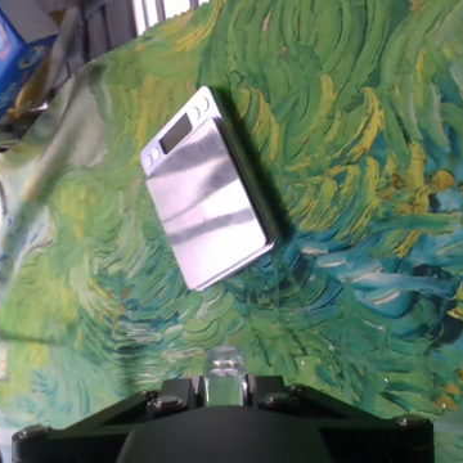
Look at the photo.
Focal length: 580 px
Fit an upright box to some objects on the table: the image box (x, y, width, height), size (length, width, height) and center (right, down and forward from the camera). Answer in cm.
- silver digital scale: [140, 87, 135, 204], [12.4, 9.9, 1.6], [-1.9, -2.8, 43.1] cm

